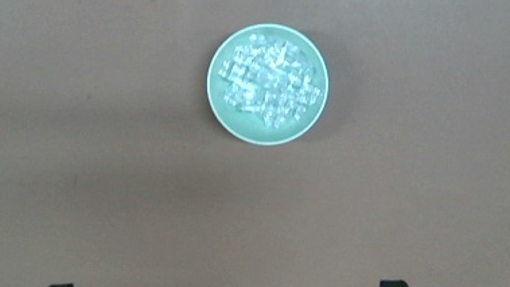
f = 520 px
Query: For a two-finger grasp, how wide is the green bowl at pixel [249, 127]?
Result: 5.4 in.
